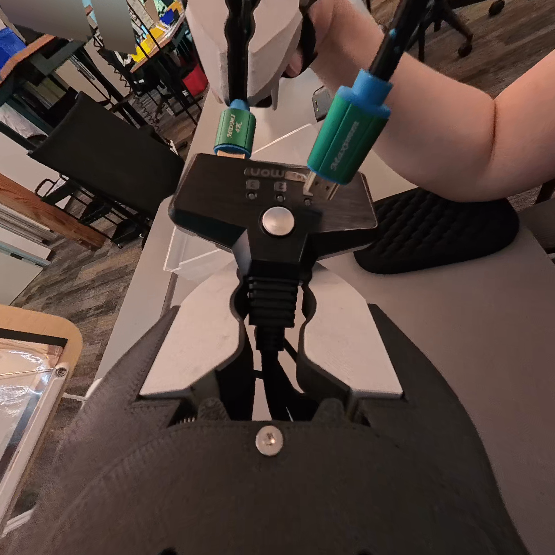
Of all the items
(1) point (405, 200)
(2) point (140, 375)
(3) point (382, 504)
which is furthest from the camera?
(1) point (405, 200)

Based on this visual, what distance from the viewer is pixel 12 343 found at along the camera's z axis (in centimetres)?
30.3

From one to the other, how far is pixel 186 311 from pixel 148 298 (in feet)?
1.751

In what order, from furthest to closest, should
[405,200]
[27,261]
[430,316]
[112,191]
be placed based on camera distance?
[27,261] → [112,191] → [405,200] → [430,316]

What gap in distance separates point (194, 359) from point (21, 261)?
4576mm

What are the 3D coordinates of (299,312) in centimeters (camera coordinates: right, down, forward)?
(3.3, 5.3, 35.3)

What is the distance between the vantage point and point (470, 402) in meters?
0.225

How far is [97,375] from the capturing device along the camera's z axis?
1.641 feet

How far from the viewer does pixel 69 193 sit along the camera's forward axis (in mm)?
1843

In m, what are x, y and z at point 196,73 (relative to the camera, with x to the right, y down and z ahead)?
(-1.218, -3.064, 3.517)

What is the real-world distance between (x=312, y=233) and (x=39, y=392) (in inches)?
16.25

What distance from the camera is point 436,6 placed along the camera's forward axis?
1.484 meters

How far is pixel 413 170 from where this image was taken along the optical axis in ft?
0.897

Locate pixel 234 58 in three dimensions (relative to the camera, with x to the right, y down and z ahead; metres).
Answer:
(-0.023, -0.119, 0.127)

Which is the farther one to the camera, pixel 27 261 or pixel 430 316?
pixel 27 261

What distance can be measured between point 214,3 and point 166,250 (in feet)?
1.841

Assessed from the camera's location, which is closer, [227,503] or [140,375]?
[227,503]

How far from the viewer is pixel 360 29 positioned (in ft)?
0.679

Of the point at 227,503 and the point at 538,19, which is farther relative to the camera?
the point at 538,19

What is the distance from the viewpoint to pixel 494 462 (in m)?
0.201

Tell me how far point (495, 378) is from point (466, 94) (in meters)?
0.279

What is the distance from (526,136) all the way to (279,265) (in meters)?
0.291

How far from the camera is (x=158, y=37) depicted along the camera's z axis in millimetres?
3260
